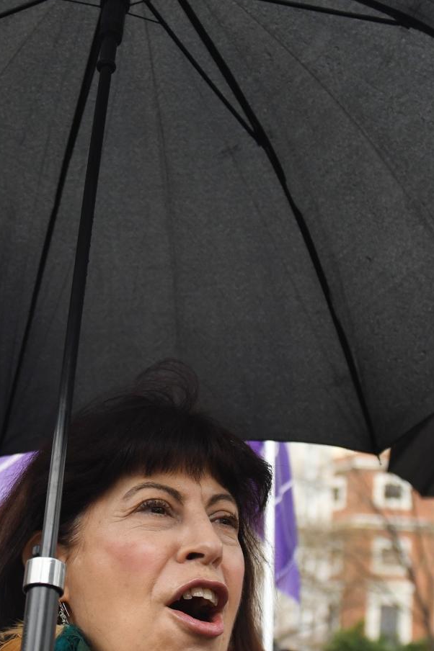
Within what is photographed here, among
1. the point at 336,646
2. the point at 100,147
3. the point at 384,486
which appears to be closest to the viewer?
the point at 100,147

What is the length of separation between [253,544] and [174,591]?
0.76 m

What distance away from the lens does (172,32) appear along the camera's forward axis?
256 cm

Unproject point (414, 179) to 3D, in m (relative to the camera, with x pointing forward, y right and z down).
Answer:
(2.64, 0.44, -0.33)

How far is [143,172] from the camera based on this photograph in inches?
109

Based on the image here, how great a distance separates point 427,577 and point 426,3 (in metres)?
24.1

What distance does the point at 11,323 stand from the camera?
2.80 m

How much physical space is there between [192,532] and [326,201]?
0.86 metres

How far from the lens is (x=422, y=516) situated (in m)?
32.6

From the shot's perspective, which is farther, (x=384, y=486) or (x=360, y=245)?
(x=384, y=486)

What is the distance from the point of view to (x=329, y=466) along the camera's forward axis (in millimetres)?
27906

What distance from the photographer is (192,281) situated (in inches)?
114

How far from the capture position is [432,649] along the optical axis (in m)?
26.1

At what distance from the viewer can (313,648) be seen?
36885mm

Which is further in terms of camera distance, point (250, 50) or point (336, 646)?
point (336, 646)

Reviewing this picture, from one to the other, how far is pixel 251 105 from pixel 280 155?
13 cm

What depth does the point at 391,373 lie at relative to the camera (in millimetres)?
2818

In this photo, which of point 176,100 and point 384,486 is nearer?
point 176,100

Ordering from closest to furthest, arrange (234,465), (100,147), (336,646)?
(100,147), (234,465), (336,646)

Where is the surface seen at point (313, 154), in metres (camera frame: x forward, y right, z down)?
(2.66, 0.22, -0.39)

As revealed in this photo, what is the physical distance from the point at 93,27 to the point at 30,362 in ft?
2.69

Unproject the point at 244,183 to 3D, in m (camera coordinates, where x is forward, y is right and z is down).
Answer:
(2.76, 0.06, -0.34)

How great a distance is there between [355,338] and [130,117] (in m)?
0.76
